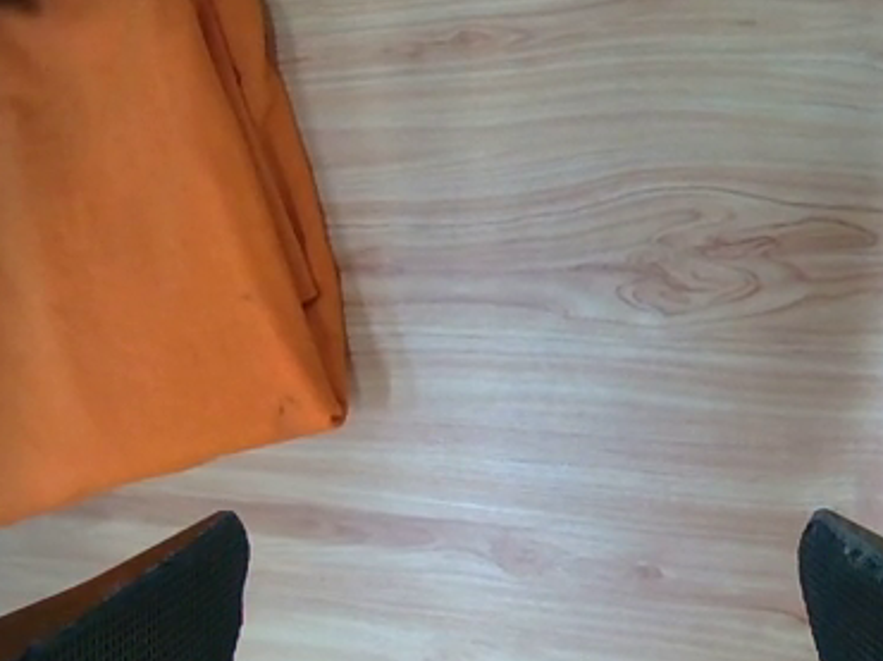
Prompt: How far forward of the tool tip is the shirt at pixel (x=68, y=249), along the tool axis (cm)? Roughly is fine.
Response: Roughly 18 centimetres.

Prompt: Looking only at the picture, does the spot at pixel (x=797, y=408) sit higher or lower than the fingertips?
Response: The spot at pixel (x=797, y=408) is higher in the picture.

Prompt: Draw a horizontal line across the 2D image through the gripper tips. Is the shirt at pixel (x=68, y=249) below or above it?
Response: The shirt at pixel (x=68, y=249) appears above the gripper tips in the 2D image.

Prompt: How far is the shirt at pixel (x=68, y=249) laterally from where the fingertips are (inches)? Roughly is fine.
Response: Probably 7 inches to the left.

